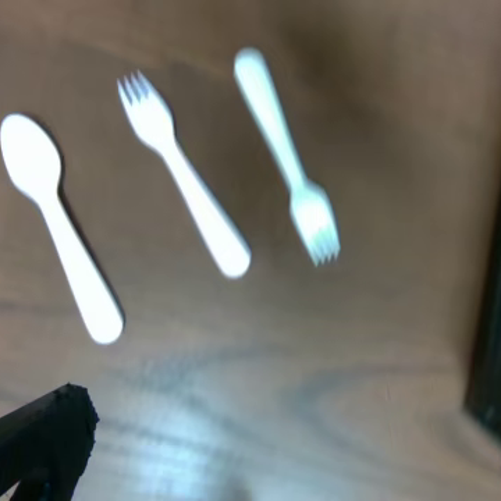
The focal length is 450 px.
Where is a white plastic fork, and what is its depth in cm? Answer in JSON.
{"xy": [311, 203], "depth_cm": 32.3}
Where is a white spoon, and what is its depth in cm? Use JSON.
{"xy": [32, 157], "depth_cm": 30.6}
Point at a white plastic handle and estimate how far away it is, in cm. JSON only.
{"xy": [251, 70], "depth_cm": 33.1}
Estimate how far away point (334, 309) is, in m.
0.327
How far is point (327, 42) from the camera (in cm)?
34.1
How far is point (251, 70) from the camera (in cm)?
33.1
